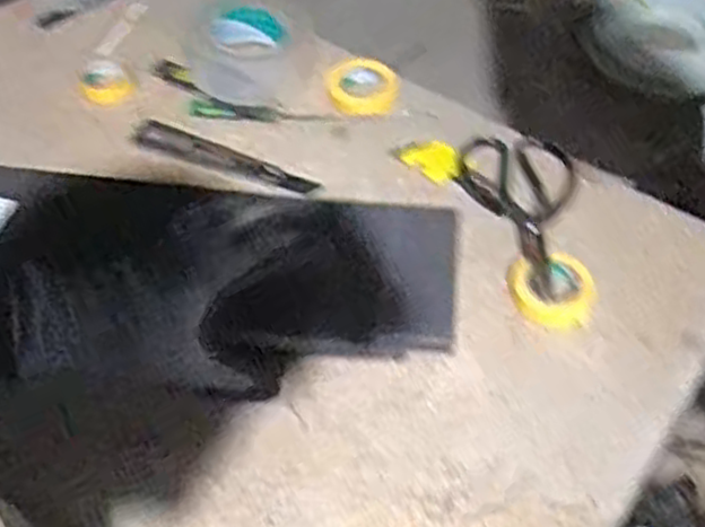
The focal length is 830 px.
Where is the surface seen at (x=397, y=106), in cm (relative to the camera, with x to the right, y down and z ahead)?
(4.3, -15.1, 79.4)

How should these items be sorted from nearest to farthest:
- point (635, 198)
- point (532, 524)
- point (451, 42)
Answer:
point (532, 524) → point (635, 198) → point (451, 42)

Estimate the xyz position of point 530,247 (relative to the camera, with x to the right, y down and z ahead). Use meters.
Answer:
(0.145, -0.013, 0.672)

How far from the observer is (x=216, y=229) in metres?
0.54

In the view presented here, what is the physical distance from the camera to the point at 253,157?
0.77 metres

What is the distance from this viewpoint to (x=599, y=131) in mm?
2028

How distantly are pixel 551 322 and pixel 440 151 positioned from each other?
0.20 m

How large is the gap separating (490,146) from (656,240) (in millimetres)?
168

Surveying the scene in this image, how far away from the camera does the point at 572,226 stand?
692 millimetres

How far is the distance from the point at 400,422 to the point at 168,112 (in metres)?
0.38

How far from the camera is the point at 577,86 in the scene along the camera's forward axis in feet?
6.75

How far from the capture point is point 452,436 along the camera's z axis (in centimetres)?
59.4

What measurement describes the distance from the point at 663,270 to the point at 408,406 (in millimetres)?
239

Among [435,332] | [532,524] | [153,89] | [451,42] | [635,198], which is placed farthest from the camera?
[451,42]

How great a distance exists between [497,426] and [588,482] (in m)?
0.07

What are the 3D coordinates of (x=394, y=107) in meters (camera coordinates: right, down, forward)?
(0.041, -0.150, 0.795)

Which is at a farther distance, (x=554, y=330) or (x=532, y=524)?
(x=554, y=330)

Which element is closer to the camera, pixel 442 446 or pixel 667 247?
pixel 442 446

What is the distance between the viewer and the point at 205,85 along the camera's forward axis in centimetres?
79.7

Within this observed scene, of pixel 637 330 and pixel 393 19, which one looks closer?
pixel 637 330

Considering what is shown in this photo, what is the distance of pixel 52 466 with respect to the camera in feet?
1.79

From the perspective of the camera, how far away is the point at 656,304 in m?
0.64

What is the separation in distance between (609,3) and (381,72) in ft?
4.87
